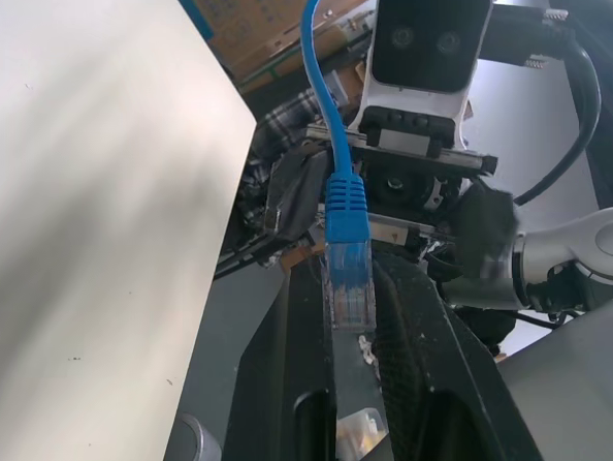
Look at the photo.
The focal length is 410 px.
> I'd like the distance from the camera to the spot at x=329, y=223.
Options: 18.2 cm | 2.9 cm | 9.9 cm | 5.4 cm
9.9 cm
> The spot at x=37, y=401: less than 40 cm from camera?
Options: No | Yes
Yes
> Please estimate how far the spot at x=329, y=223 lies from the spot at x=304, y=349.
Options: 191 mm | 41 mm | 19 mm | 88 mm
41 mm
